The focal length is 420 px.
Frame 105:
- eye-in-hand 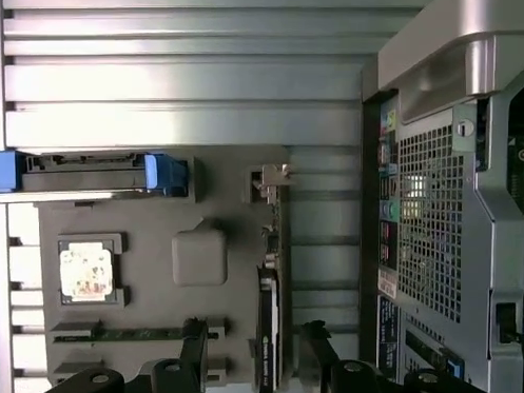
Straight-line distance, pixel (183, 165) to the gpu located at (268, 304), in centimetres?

11.6 centimetres

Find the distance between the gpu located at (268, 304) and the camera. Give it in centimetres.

28.5 centimetres

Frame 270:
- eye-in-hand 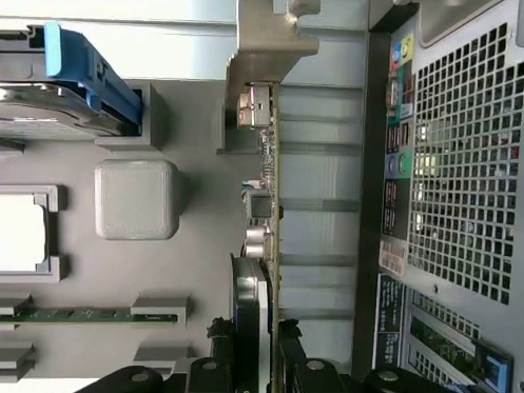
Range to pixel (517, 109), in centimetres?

16.3 centimetres

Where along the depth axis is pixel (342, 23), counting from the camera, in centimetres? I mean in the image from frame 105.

36.6 centimetres

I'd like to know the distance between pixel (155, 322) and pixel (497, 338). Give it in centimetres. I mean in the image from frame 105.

25.9 centimetres

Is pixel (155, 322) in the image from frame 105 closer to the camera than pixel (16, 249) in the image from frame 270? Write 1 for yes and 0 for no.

0

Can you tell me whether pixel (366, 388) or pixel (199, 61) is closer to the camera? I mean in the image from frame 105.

Pixel (366, 388)

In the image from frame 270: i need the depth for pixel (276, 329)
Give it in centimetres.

13.9 centimetres

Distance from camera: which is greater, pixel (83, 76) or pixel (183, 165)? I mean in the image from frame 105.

Pixel (83, 76)

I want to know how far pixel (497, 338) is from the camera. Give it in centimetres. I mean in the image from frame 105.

20.6 centimetres

